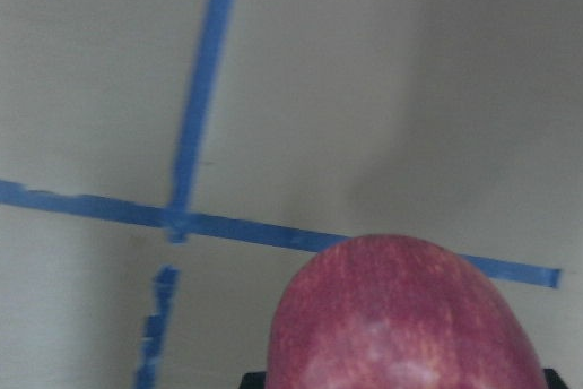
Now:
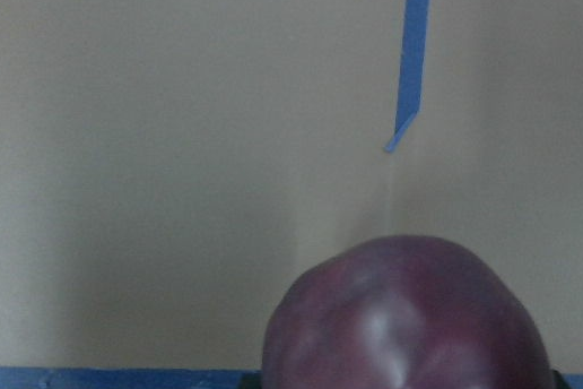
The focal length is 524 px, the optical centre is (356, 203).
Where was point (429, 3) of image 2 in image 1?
out of view
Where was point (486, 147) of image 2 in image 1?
out of view
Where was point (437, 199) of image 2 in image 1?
out of view
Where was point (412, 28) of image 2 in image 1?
out of view
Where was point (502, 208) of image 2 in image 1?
out of view
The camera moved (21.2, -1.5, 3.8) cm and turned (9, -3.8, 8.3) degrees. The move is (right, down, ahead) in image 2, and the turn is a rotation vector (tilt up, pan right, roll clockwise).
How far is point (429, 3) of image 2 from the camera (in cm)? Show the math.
Match in image 1: out of view, so can't triangulate
Depth ≈ 22.0 cm
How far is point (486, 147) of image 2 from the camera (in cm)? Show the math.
Match in image 1: out of view, so can't triangulate
Depth ≈ 22.7 cm
